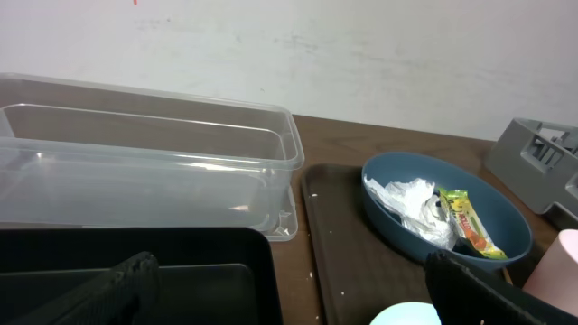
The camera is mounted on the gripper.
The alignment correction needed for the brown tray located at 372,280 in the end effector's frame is 3 in right and 6 in down.
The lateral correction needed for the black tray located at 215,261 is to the left.
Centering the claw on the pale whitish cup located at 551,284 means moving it 9 in right and 6 in down.
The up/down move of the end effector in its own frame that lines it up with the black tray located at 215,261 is 5 in down.
